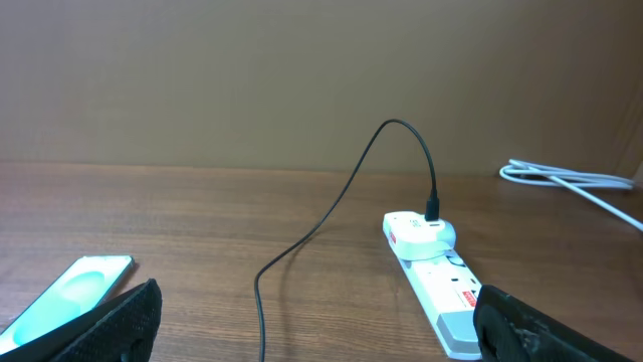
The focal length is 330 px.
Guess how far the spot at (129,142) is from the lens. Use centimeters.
about 65.0 centimeters
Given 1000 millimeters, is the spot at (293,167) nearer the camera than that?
yes
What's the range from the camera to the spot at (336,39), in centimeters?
about 54.0 centimeters
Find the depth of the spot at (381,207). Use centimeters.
about 51.6 centimeters
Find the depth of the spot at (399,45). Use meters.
about 0.538 meters
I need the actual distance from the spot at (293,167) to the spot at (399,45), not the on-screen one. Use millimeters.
about 292 millimeters
